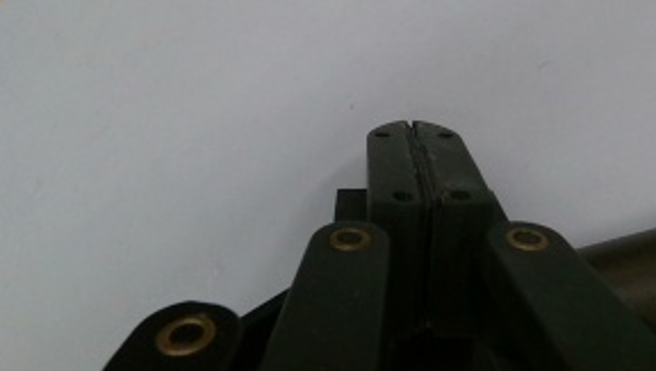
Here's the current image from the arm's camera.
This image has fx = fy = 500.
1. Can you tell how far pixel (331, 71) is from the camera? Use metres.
Its depth is about 0.132 m.
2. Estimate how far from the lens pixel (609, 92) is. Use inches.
About 4.3 in.
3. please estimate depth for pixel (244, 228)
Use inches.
4.8 in.
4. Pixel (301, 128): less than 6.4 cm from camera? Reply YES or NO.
NO
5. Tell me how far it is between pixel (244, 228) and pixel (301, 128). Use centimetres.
2.9 cm
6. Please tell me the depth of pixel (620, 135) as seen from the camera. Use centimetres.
Looks like 10.4 cm.
